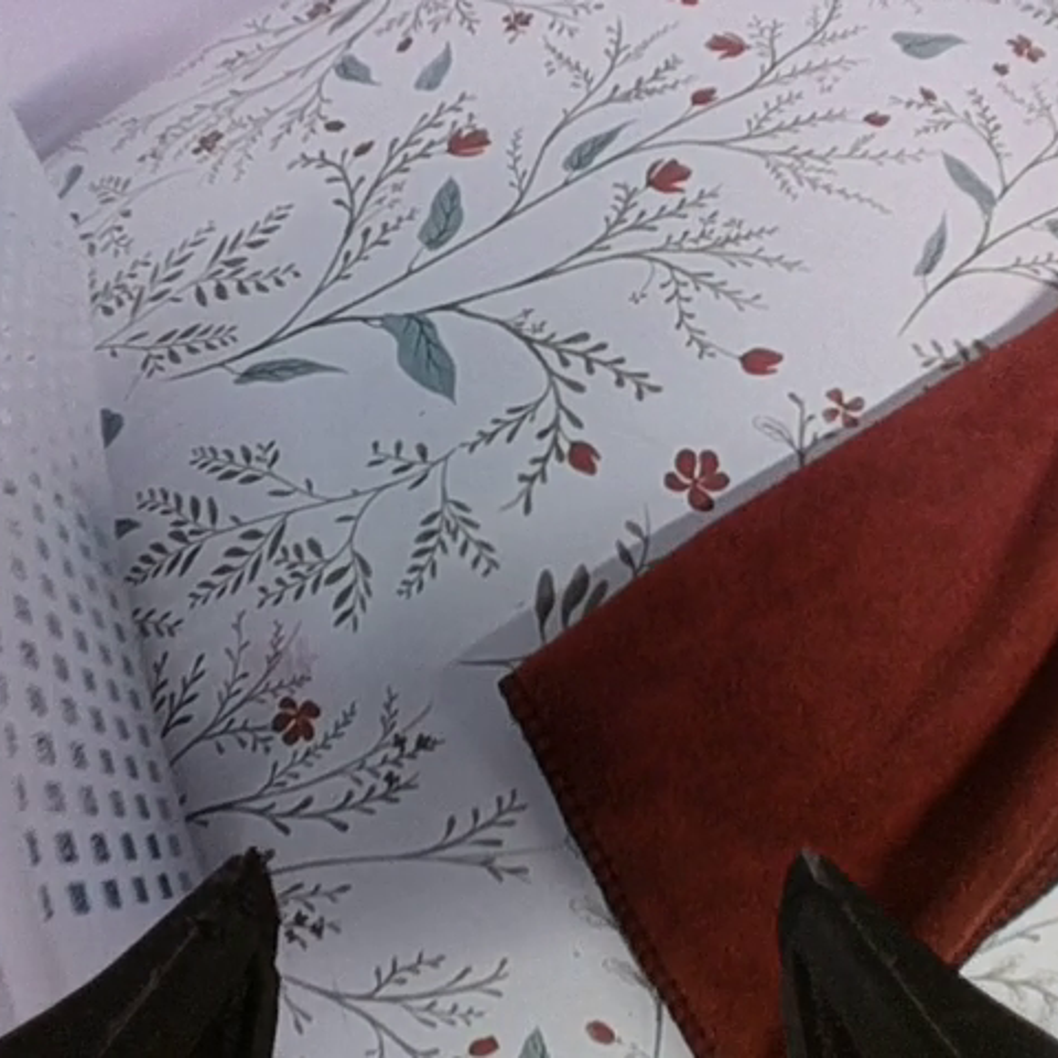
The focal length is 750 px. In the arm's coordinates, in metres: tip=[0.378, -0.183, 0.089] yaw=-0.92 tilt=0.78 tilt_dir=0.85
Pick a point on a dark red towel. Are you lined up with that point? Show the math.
Dark red towel: pixel (924, 666)
Where the gripper would land if lowered straight down: (593, 837)
Offset right in the picture ≈ 0.082 m
Offset up in the picture ≈ 0.035 m
Picture right, in the arm's axes = (cos(yaw), sin(yaw)) = (cos(-0.92), sin(-0.92)) = (0.606, -0.796)
Picture up, in the arm's axes = (-sin(yaw), cos(yaw)) = (0.796, 0.606)
Move = offset right × picture right + offset up × picture up = 0.082 × (0.606, -0.796) + 0.035 × (0.796, 0.606) = (0.078, -0.044) m
Target = tip + move = (0.378, -0.183) + (0.078, -0.044) = (0.456, -0.227) m
Distance to move = √(0.078² + (-0.044)²) = 0.090 m
Lined up (within 0.02 m)? 0.090 ≥ 0.02, so no
